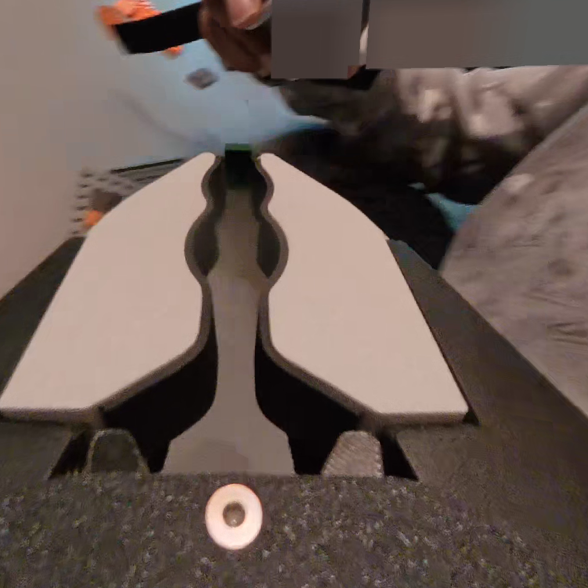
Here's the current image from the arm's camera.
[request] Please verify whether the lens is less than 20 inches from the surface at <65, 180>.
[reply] yes
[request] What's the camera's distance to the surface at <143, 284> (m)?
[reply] 0.082
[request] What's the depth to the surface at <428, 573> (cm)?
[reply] 5.4
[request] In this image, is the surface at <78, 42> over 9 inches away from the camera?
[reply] yes
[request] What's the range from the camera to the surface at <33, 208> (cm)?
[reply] 22.1
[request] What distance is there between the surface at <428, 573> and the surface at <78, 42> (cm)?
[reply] 37.7
